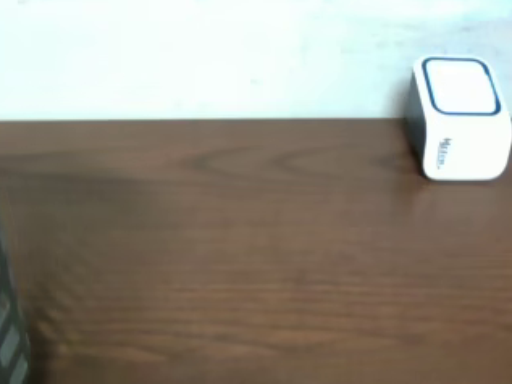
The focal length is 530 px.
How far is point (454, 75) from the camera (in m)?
0.52
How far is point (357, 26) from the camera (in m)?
0.54
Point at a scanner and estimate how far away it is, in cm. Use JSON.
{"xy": [461, 118], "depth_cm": 48.8}
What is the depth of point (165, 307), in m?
0.38
